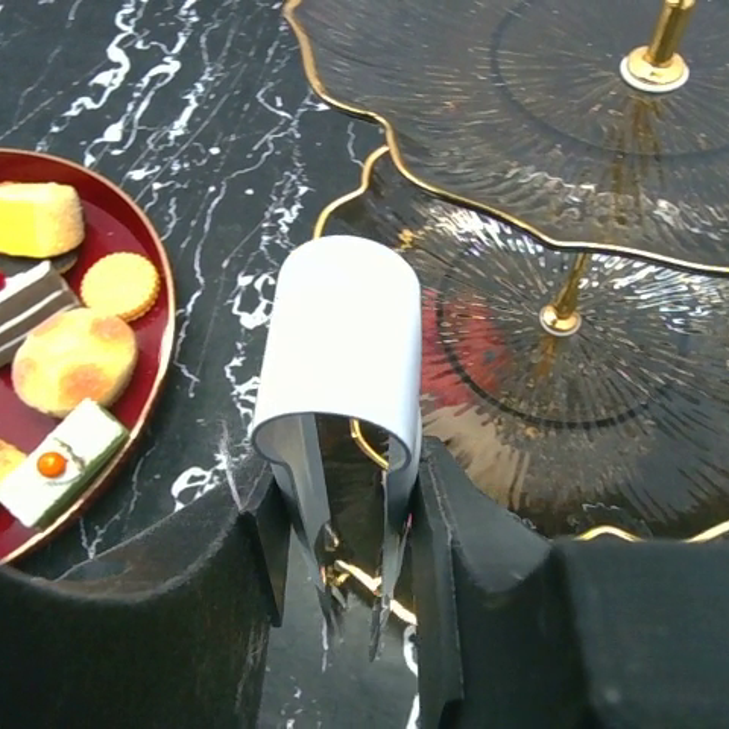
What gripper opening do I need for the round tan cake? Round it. 6 cm
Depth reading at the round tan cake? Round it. 35 cm
